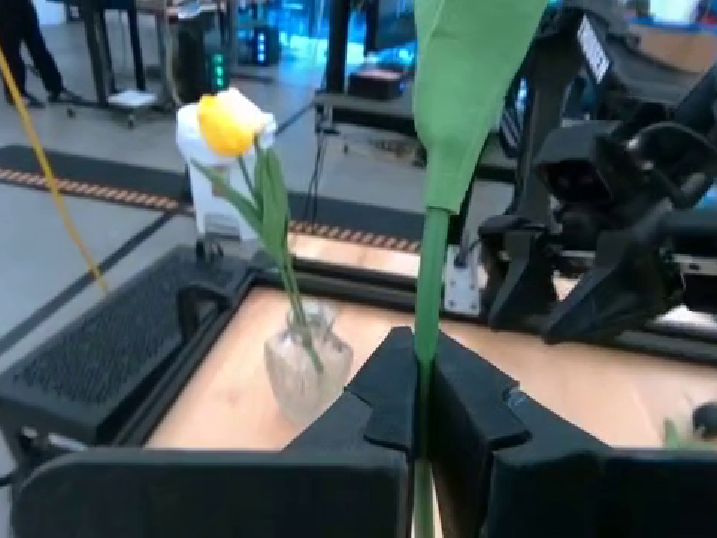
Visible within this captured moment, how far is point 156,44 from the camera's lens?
4.82 meters

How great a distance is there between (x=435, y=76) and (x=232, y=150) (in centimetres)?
30.4

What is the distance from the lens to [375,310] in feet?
2.33

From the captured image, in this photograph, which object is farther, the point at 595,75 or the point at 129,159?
the point at 129,159

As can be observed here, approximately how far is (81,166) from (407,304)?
11.443ft

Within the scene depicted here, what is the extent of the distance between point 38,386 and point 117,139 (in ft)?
11.85

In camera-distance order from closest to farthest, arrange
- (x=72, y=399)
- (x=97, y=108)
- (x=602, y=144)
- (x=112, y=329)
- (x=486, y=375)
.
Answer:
(x=486, y=375) → (x=602, y=144) → (x=72, y=399) → (x=112, y=329) → (x=97, y=108)

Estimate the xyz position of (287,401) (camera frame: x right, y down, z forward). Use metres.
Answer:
(-0.073, 0.136, 0.499)

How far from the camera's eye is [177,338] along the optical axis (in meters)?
1.03

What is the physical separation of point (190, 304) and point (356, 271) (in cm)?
25.1

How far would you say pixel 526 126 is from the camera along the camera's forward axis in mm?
601

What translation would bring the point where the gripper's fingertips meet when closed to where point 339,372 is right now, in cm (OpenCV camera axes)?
(-3.2, 8.4, 37.9)

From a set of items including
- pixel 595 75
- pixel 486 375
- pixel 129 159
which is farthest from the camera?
pixel 129 159

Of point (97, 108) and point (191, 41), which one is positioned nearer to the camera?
point (191, 41)

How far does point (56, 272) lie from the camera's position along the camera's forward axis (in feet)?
7.63

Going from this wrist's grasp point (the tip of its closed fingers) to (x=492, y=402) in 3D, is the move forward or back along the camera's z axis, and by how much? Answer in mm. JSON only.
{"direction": "back", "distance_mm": 40}

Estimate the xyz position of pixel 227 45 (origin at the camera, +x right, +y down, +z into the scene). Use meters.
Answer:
(-1.319, -2.260, 4.941)

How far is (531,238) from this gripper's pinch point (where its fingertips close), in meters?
0.27

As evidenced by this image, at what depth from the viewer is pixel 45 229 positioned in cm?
265.8

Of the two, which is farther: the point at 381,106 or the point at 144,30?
the point at 144,30

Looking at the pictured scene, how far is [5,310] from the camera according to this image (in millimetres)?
2057

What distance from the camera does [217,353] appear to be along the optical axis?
1.965 ft

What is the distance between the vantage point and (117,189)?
3.20 m

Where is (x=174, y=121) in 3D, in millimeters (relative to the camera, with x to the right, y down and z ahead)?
(-1708, -1364, 4540)

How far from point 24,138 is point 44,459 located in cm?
370.2

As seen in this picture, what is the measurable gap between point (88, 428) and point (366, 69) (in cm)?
103.0

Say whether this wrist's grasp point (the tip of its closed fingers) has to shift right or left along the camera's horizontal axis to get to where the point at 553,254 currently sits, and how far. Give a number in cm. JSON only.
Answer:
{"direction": "right", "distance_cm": 13.0}
